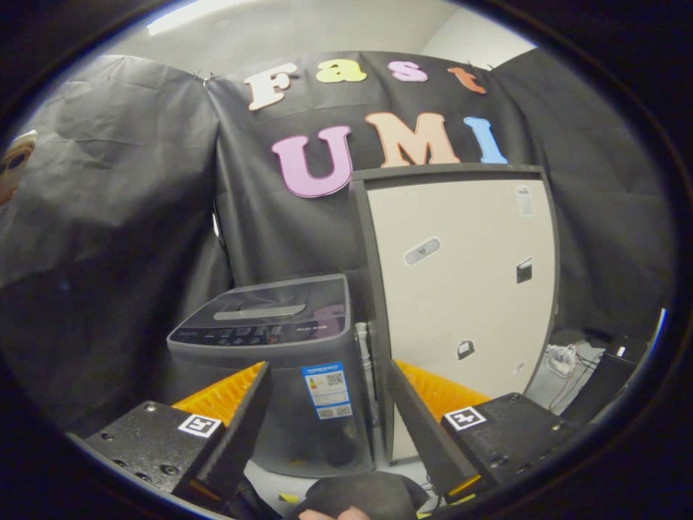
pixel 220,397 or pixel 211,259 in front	Pixel 220,397.
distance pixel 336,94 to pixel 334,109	7.7 centimeters.
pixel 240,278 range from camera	61.3 centimeters.
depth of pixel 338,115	58.2 centimeters.
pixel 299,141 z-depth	59.5 centimeters.
